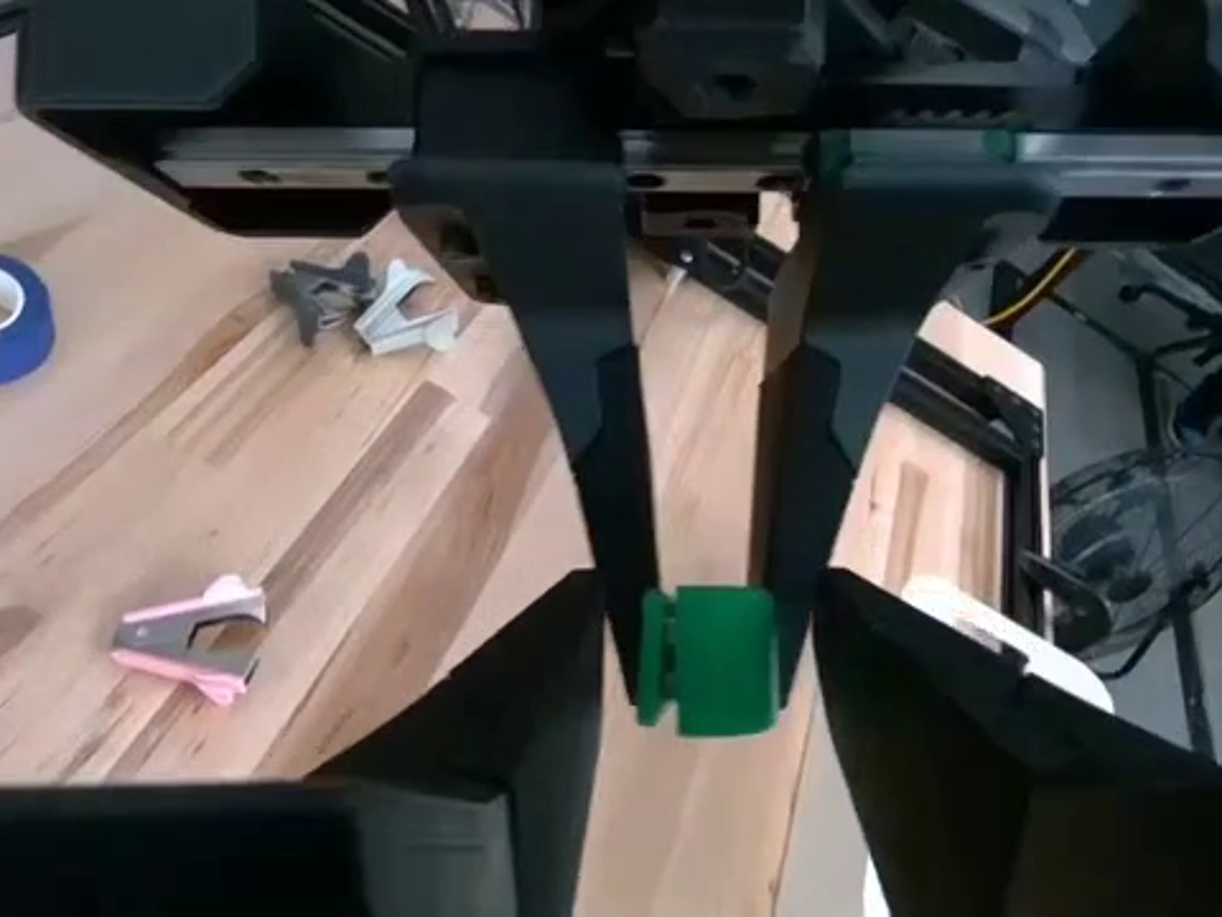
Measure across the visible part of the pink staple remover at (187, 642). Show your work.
True size ≈ 3.9 cm
Edges: (173, 679), (211, 585)
Apparent size = sqrt((211 - 173)^2 + (679 - 585)^2) = 101 px
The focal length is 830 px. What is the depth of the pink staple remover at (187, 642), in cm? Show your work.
Distance from the camera = focal length * true size / apparent size = 830 * 3.9 / 101 = 32.0 cm
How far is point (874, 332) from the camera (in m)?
0.111
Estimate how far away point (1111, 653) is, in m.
1.866
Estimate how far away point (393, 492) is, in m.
0.421
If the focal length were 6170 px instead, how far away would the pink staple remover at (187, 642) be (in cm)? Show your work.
Distance from the camera = focal length * true size / apparent size = 6170 * 3.9 / 101 = 238.2 cm
